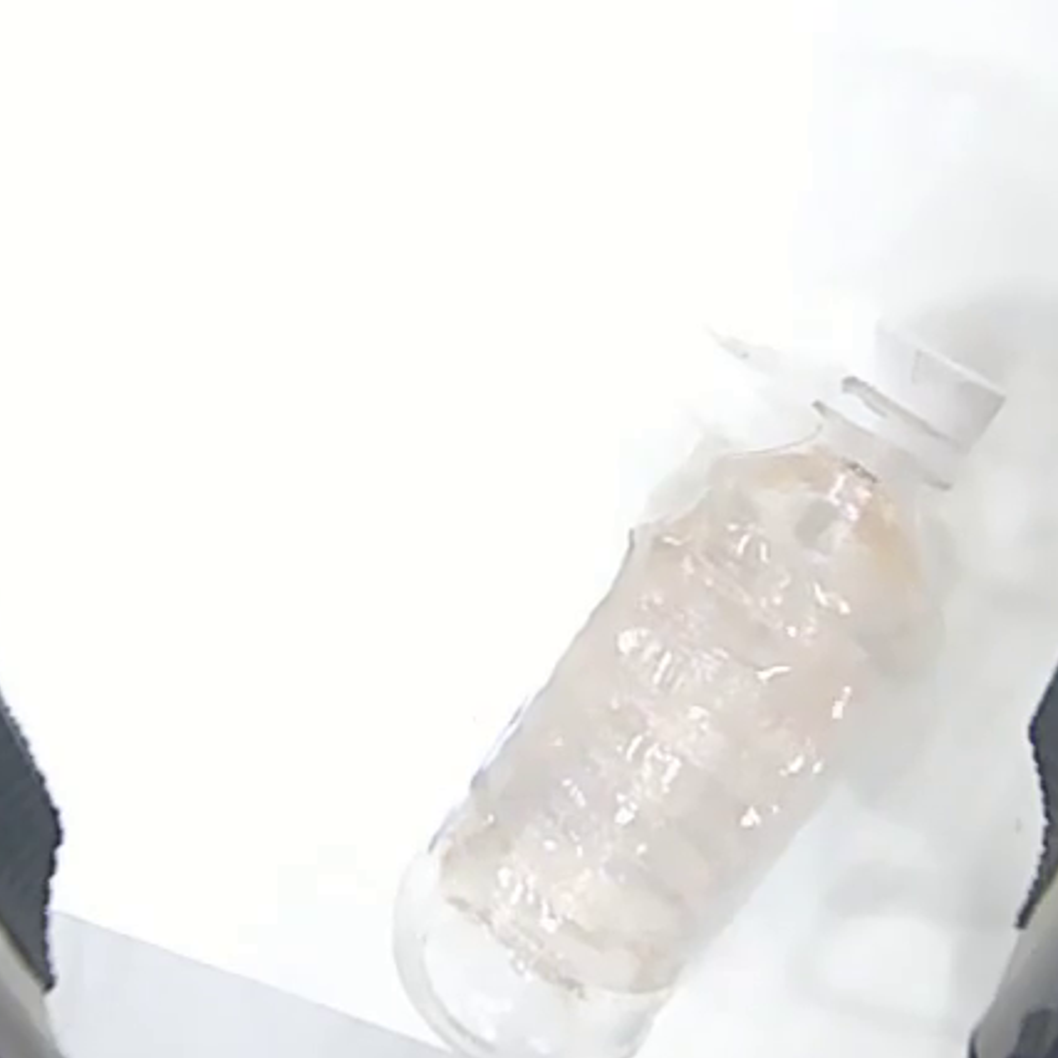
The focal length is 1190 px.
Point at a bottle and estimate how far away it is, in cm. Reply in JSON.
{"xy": [615, 781], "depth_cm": 28.5}
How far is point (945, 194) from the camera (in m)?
0.254
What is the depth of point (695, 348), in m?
0.276
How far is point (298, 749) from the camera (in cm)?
32.9
